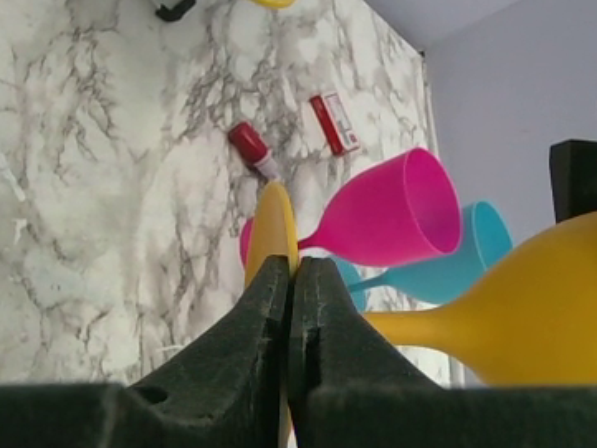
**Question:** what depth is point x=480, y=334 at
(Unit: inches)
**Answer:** about 7.0 in

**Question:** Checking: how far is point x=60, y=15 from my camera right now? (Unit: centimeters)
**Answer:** about 47.4 cm

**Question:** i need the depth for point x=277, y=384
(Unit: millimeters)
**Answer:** about 79 mm

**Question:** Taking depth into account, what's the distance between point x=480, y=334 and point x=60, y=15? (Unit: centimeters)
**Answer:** about 41.4 cm

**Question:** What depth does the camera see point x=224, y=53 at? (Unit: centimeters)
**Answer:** about 60.7 cm

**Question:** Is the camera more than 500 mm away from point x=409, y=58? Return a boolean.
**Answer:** true

